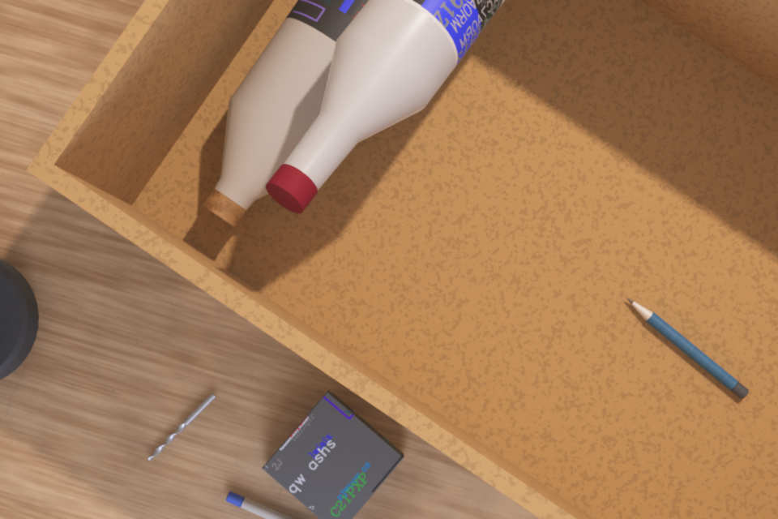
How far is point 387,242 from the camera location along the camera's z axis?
36.23 inches

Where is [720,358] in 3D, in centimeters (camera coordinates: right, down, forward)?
(26.8, 8.0, 91.4)

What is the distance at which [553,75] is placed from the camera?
93.0 centimetres

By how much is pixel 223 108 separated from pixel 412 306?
0.737ft

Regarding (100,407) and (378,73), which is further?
(100,407)

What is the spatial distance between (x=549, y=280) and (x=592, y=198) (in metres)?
0.076

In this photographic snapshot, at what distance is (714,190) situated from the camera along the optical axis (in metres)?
0.924

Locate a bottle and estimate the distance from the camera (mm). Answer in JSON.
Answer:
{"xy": [378, 83], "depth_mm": 744}

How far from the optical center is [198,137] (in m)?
0.926

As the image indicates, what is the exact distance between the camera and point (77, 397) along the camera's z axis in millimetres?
914

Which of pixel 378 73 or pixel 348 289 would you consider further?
pixel 348 289

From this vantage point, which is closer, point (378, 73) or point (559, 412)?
point (378, 73)

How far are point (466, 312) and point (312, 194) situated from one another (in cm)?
22.9

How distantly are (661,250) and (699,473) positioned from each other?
0.181 m

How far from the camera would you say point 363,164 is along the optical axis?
3.034 ft

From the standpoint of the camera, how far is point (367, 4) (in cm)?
77.2

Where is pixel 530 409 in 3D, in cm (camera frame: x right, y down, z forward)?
(11.4, 12.1, 91.1)

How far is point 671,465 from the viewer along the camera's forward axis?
908 mm
